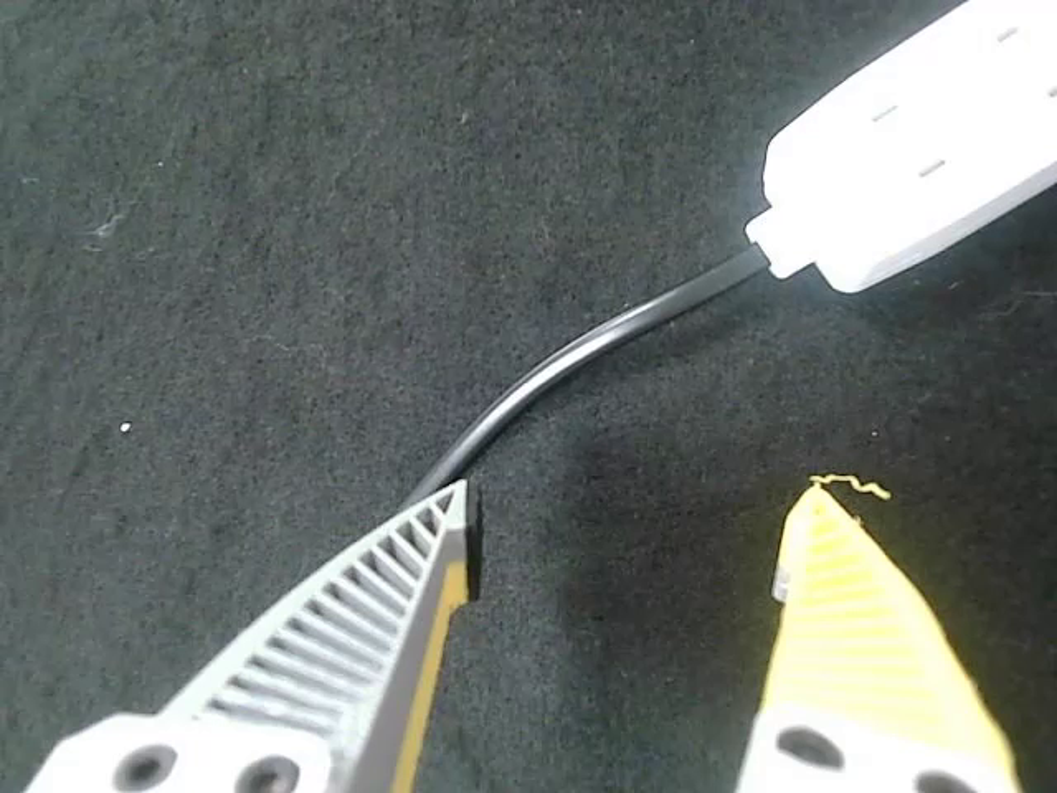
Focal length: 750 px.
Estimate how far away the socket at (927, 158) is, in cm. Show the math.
True size: about 3.2 cm
Edge pixels: (867, 64), (974, 231)
Apparent size = sqrt((974 - 867)^2 + (231 - 64)^2) = 198 px
Depth = focal length * true size / apparent size = 750 * 3.2 / 198 = 12.1 cm
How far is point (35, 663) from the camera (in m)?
0.17
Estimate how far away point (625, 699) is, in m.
0.14
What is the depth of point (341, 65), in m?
0.17
